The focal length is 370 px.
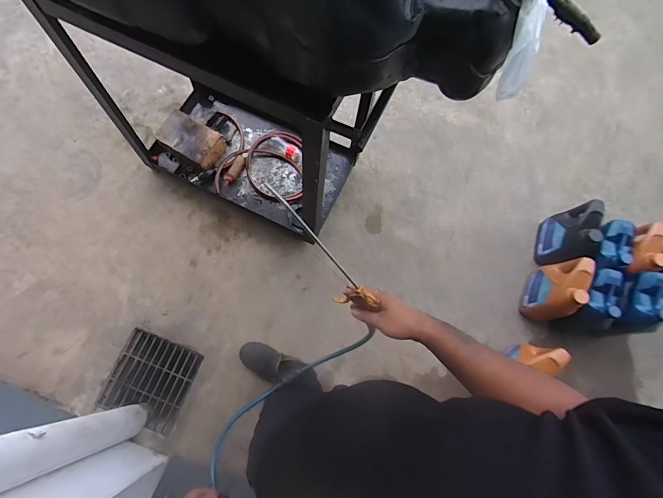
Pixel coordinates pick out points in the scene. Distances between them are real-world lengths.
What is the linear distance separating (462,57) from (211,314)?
50.43 inches

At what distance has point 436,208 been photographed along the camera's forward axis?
1799 millimetres

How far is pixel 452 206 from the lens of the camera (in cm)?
180.6

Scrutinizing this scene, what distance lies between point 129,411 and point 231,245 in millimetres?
709

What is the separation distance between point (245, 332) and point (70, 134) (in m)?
1.28

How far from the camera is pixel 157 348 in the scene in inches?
56.34

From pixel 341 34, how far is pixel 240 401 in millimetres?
1336

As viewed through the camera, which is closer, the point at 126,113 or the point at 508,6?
the point at 508,6

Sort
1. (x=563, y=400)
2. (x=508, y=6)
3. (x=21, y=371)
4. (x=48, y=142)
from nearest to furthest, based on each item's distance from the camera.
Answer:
(x=563, y=400) < (x=508, y=6) < (x=21, y=371) < (x=48, y=142)

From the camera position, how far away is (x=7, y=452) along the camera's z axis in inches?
28.85

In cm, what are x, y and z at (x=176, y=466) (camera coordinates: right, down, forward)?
(-57.0, 79.4, 134.2)

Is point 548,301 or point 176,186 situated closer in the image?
point 548,301

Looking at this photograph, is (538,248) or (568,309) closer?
(568,309)

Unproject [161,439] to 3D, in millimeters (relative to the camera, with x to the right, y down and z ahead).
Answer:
(-628, 703, 1349)

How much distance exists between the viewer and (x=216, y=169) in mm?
1573

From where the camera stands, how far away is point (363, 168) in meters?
1.76

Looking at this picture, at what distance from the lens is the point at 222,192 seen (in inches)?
62.57

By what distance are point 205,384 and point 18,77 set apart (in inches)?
69.18

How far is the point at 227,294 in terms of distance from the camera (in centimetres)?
155.5

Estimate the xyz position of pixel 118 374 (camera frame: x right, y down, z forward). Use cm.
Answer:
(-81.0, 47.6, 137.9)

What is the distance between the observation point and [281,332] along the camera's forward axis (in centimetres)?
155.6

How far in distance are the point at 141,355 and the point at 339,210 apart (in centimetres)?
101.3

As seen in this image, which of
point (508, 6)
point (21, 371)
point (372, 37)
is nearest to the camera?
point (508, 6)
